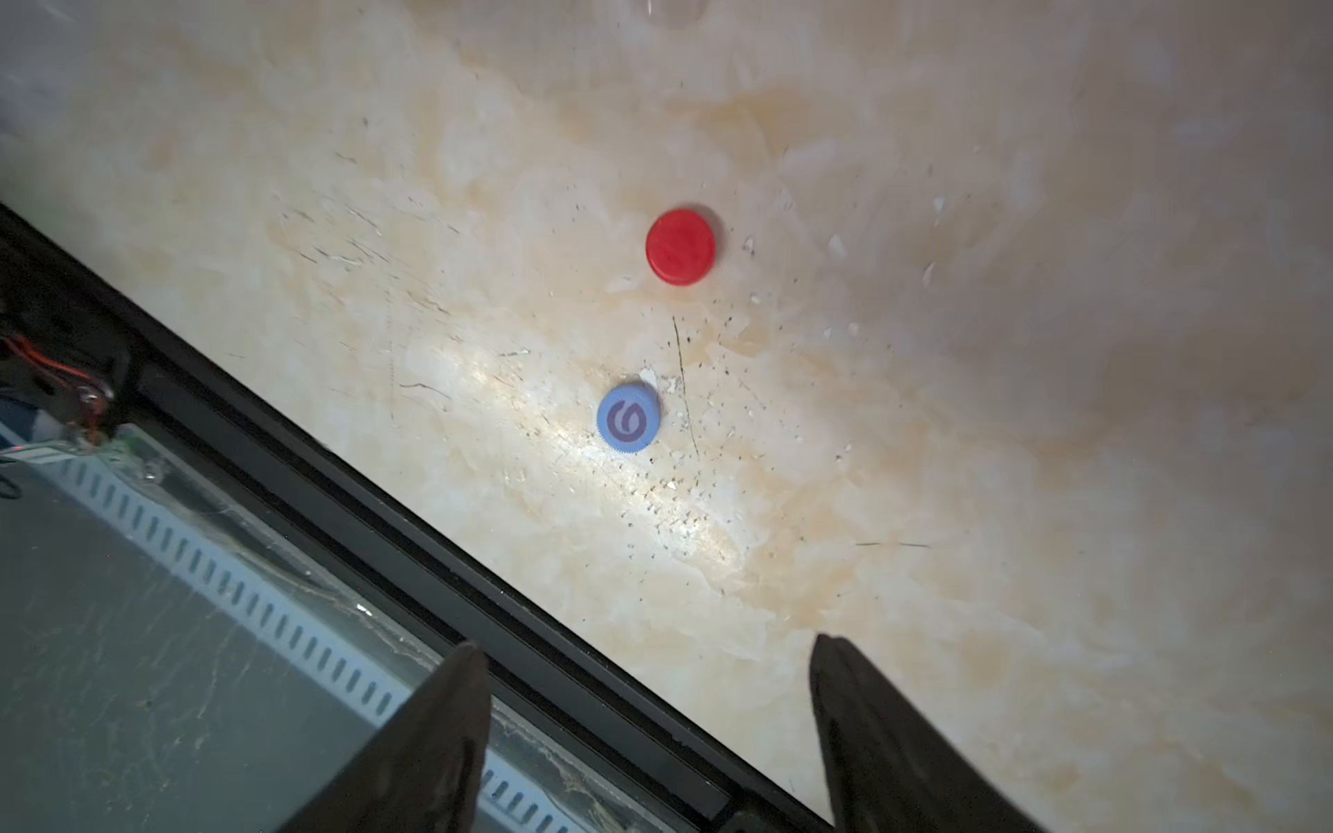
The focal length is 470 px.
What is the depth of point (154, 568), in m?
0.297
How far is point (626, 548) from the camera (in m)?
0.247
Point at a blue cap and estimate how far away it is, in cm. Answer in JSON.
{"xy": [627, 411], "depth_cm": 22.7}
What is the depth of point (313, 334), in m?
0.254
